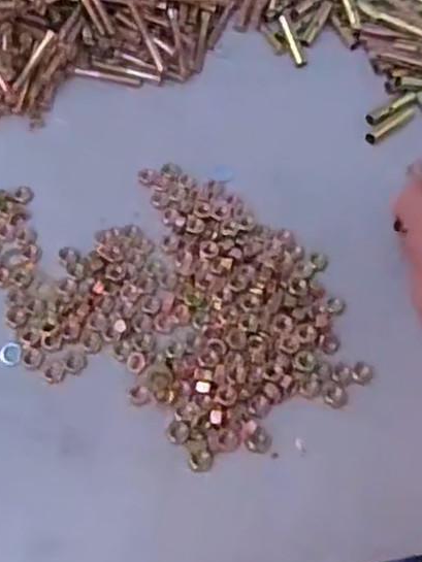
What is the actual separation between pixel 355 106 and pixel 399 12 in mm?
104

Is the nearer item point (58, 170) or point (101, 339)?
point (101, 339)

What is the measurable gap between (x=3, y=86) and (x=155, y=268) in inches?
7.28

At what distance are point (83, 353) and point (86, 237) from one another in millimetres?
81

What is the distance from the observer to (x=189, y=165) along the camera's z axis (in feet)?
1.672

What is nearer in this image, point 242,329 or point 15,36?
point 242,329

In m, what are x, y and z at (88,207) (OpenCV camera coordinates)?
(-0.084, -0.050, 0.485)

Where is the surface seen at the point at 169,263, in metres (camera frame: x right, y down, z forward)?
(-0.027, -0.012, 0.469)

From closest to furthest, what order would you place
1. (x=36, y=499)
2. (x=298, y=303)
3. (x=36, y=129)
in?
1. (x=36, y=499)
2. (x=298, y=303)
3. (x=36, y=129)

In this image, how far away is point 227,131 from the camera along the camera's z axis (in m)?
0.529

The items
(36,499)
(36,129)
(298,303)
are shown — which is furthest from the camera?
(36,129)

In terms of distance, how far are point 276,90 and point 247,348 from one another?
0.224m

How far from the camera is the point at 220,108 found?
54.1cm

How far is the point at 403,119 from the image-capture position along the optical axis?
537mm

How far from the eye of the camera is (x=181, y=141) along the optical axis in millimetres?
518

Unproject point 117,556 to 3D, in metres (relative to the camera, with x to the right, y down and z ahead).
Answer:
(-0.053, 0.151, 0.413)

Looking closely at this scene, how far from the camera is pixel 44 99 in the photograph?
20.96 inches

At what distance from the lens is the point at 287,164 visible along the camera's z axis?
51.5cm

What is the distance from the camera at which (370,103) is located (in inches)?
21.88

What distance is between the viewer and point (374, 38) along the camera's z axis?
0.580m

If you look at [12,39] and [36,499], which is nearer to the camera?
[36,499]

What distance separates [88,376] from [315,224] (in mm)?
182

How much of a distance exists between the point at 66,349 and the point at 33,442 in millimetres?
57
